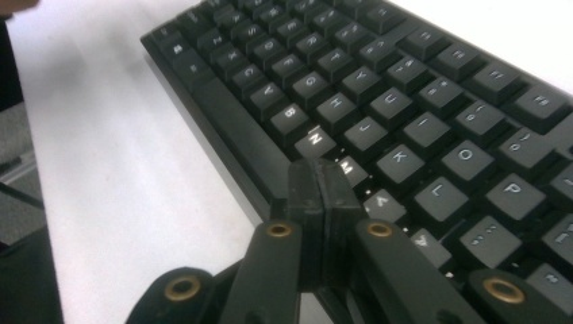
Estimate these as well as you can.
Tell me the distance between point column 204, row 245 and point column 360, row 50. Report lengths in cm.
The distance is about 11.8 centimetres.
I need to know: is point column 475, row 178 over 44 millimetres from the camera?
Yes.
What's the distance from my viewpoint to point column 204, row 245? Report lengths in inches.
The camera is 5.1 inches from point column 204, row 245.
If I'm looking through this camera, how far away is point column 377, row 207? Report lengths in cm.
10.5 centimetres from the camera.
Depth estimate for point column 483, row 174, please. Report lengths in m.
Roughly 0.105 metres from the viewpoint.
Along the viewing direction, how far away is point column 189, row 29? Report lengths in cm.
About 18.4 centimetres from the camera.
